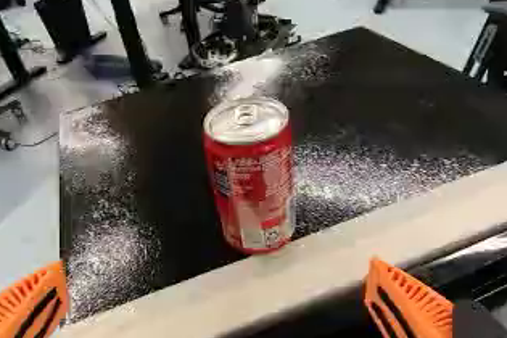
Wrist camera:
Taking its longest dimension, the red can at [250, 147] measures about 4.3 inches.
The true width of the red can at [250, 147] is 2.0 inches.
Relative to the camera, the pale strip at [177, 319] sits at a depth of 10.0 inches.
